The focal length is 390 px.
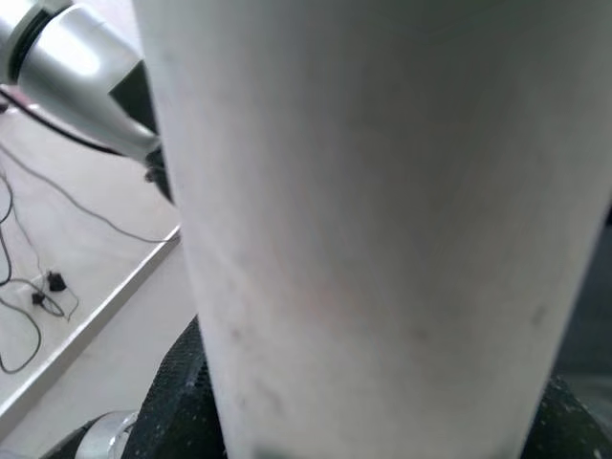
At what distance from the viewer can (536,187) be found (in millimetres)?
49

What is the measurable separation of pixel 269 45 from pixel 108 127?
257 millimetres

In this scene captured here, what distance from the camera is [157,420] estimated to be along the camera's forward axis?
62 millimetres

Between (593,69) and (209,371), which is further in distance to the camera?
(209,371)

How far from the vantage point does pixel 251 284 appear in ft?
0.182

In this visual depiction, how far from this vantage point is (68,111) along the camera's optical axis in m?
0.259

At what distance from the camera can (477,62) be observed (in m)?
0.043

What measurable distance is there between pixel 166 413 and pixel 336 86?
0.056 metres

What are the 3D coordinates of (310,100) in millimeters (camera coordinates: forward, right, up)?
(45, 1, 14)

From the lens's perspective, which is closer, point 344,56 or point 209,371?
point 344,56

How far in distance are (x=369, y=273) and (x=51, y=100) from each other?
28.8 centimetres

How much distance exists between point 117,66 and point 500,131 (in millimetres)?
266

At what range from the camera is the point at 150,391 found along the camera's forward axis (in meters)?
0.065

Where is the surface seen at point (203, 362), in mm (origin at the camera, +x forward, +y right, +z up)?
(69, -18, -25)

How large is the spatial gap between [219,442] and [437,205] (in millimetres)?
52

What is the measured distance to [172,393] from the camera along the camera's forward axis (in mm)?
65

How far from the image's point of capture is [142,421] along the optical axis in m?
0.062

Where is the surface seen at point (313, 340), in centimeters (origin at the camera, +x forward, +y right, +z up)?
(5.6, 0.1, -1.7)

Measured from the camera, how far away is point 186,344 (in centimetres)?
7.2

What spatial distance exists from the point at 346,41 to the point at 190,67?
21 mm
